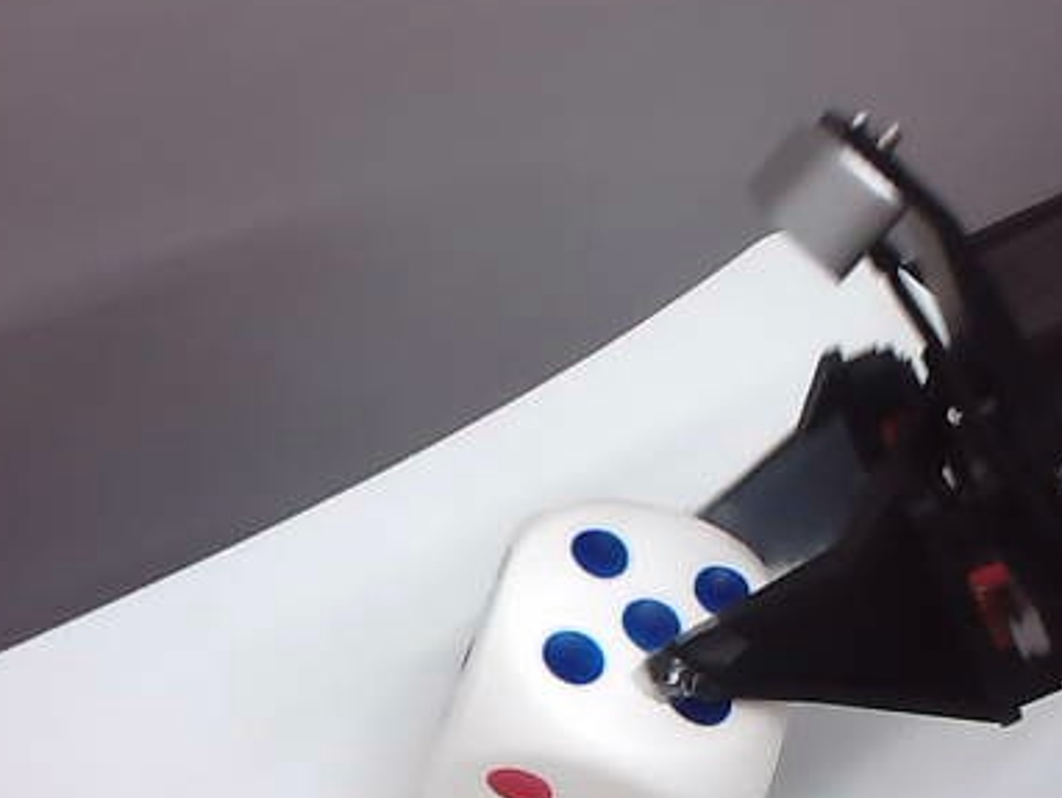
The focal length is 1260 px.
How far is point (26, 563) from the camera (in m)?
0.892
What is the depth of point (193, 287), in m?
0.817
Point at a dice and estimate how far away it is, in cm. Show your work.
Pixel: (604, 793)
Edge pixels: (472, 652), (774, 764)
Size in the image = √((774 − 472)² + (764 − 652)²) = 322 px
Real size ≈ 7.8 cm
Distance from the camera = focal length × real size / size in the image = 1260 × 7.8 / 322 = 30.5 cm
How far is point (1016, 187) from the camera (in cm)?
185.7
